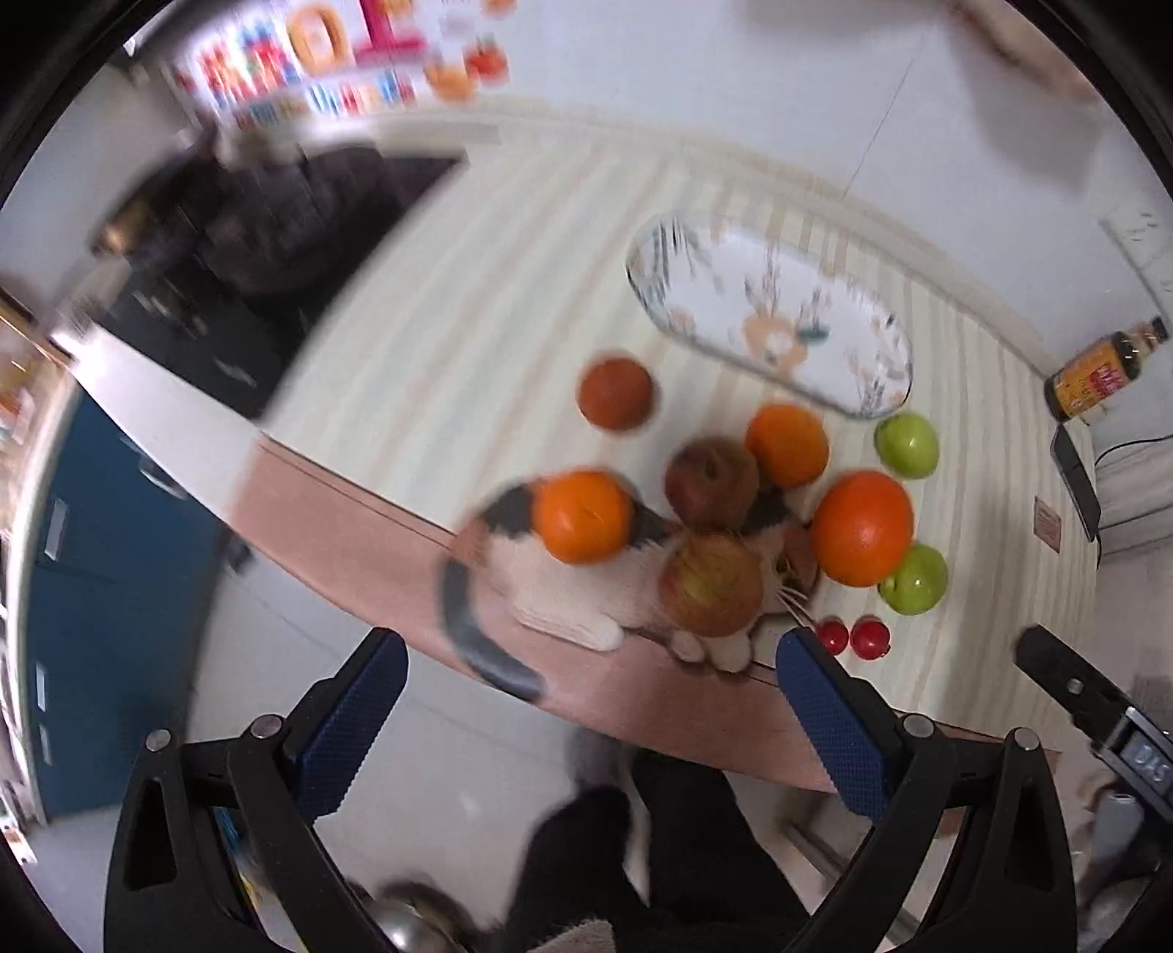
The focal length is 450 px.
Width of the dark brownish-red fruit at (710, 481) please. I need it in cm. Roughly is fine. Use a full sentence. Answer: Side to side, the width of the dark brownish-red fruit at (710, 481) is about 6 cm.
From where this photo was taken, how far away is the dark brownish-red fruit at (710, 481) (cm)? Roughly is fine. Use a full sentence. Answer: The distance from the camera to the dark brownish-red fruit at (710, 481) is 28 cm.
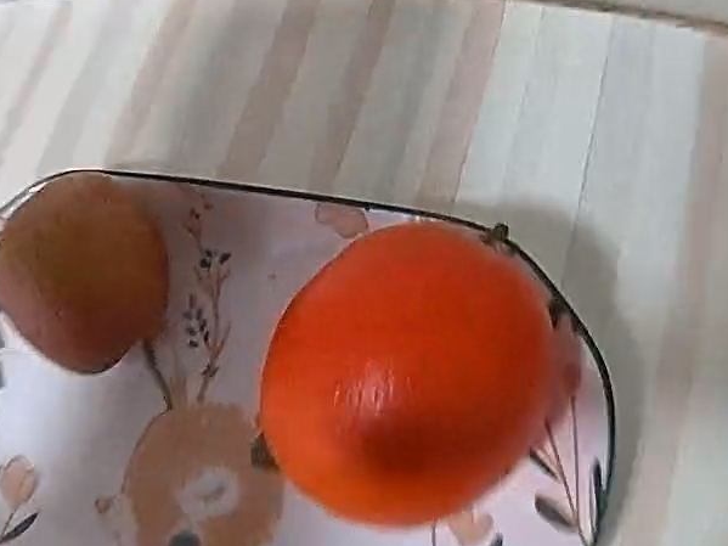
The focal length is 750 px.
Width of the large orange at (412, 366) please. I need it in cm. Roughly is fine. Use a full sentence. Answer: Side to side, the width of the large orange at (412, 366) is about 8 cm.
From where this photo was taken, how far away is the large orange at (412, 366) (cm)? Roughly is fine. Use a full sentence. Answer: The distance from the camera to the large orange at (412, 366) is 18 cm.
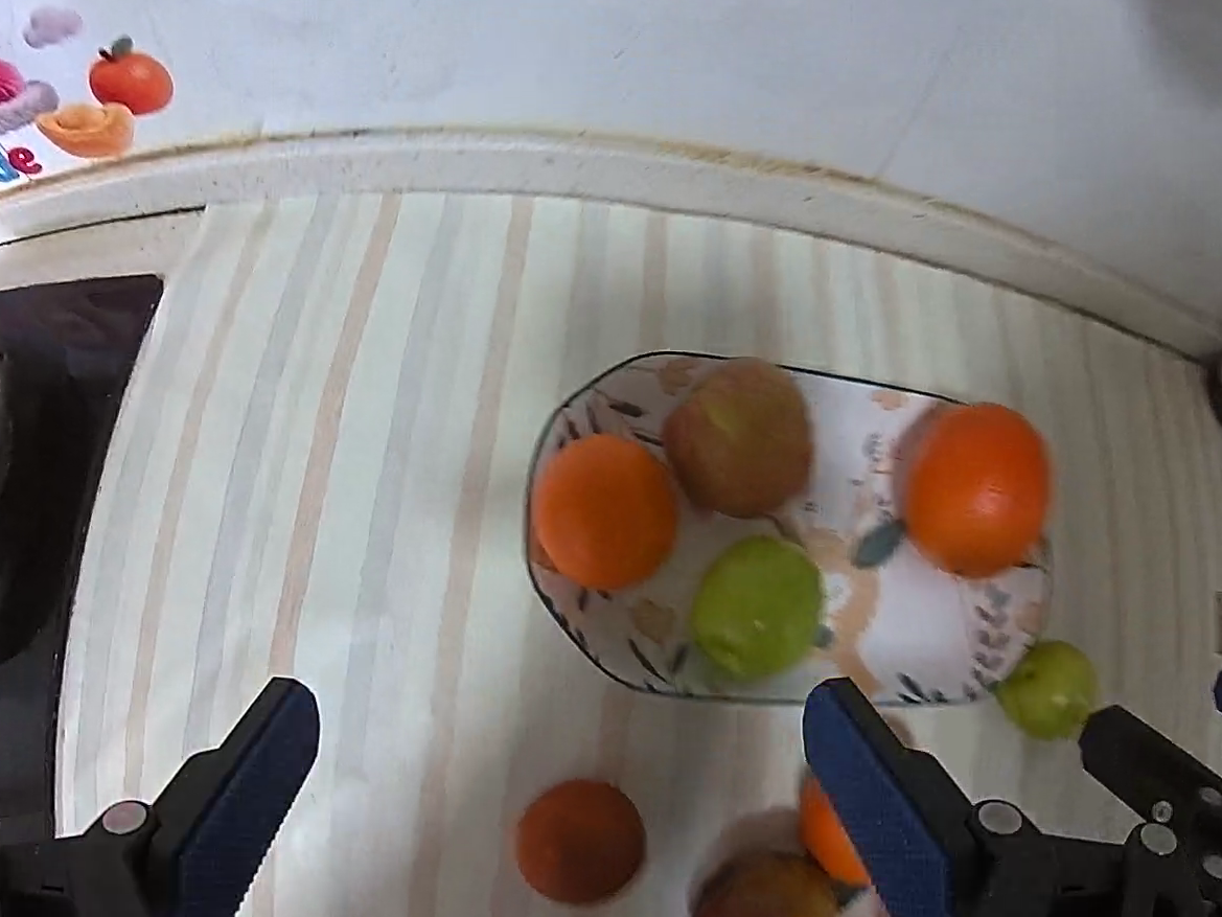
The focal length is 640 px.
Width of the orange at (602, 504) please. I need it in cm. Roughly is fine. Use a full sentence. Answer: Side to side, the width of the orange at (602, 504) is about 6 cm.
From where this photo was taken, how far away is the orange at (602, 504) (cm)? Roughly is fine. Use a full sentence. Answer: The distance from the camera to the orange at (602, 504) is 24 cm.
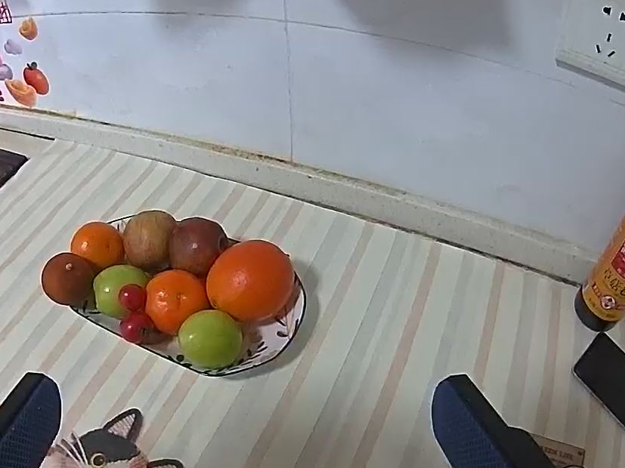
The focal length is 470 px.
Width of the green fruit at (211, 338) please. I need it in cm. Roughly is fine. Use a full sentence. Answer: Side to side, the width of the green fruit at (211, 338) is about 6 cm.
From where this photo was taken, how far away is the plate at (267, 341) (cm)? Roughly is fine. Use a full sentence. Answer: The distance from the camera to the plate at (267, 341) is 45 cm.
